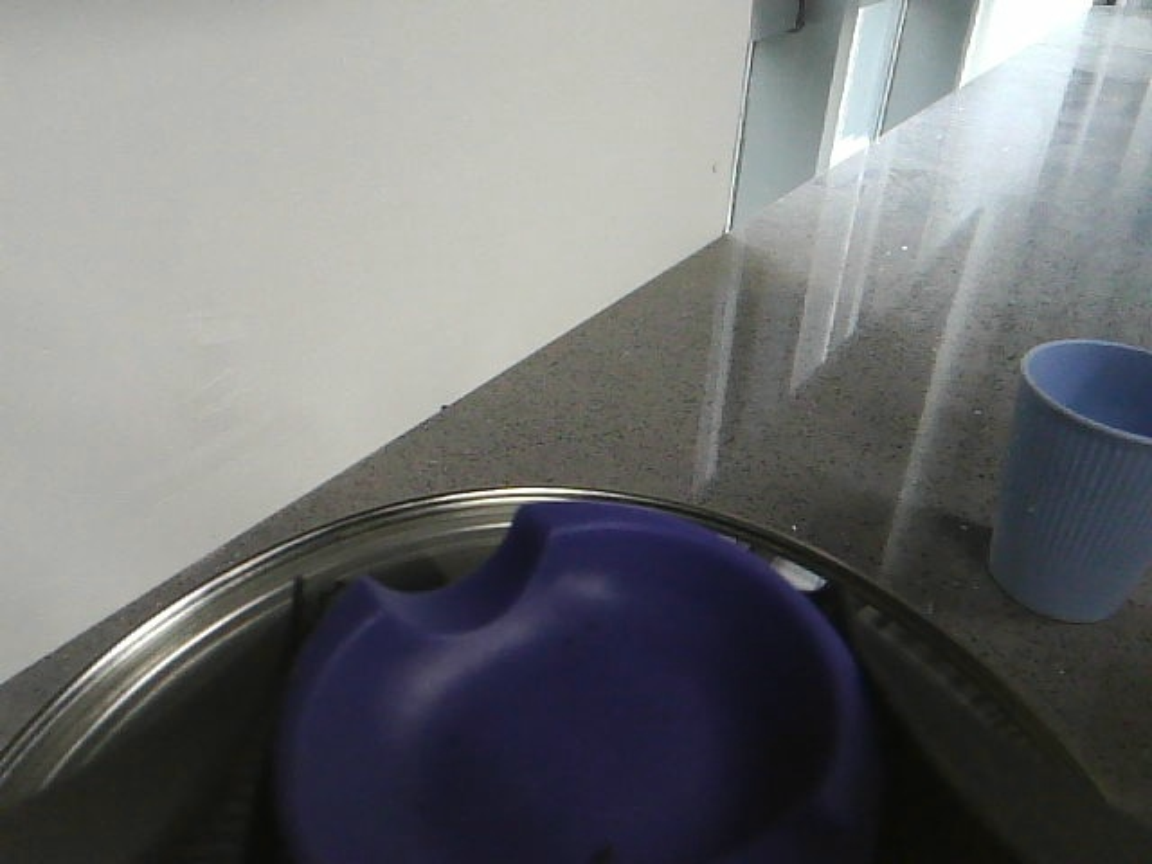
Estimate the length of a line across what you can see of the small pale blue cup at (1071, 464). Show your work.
Real size ~ 12.4 cm
Endpoints: (1071, 341), (1071, 620)
Size in the image = 620 - 341 = 279 px
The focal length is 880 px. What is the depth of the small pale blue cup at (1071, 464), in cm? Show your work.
Distance from the camera = focal length * real size / size in the image = 880 * 12.4 / 279 = 39.1 cm
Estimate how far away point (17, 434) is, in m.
0.324
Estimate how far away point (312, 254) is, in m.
0.406
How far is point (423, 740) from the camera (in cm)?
9.8
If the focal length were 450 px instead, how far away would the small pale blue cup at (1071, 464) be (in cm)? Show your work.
Distance from the camera = focal length * real size / size in the image = 450 * 12.4 / 279 = 20.0 cm
